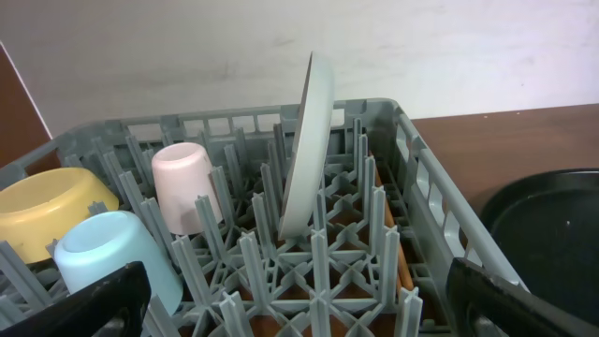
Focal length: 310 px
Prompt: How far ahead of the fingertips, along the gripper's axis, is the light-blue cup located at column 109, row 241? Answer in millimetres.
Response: roughly 95 mm

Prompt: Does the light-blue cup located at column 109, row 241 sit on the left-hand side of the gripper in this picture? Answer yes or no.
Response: yes

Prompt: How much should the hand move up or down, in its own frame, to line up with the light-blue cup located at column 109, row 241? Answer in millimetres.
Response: 65 mm down

